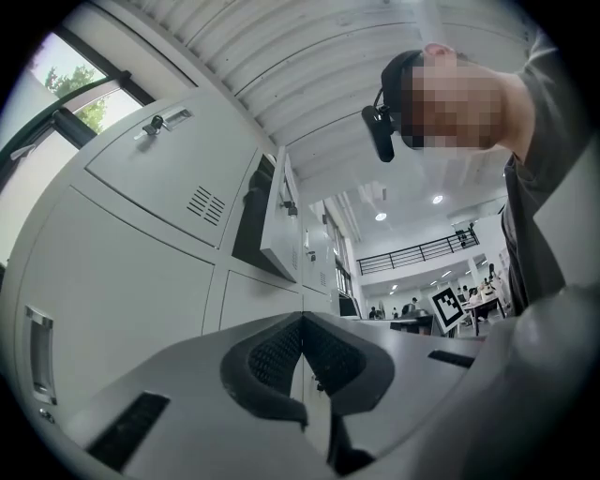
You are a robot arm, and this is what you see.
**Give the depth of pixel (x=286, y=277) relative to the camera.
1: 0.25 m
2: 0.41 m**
2

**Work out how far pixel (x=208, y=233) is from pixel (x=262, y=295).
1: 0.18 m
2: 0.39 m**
1

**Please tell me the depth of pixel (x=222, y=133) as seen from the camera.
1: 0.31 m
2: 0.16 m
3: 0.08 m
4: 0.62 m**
1

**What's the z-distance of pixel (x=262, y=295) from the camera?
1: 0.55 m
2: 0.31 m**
2

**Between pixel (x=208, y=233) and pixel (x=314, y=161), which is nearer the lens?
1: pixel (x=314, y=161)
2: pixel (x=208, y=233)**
2

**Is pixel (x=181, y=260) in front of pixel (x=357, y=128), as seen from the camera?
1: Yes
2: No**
1

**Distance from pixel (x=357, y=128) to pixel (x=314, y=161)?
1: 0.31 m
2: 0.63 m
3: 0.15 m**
2

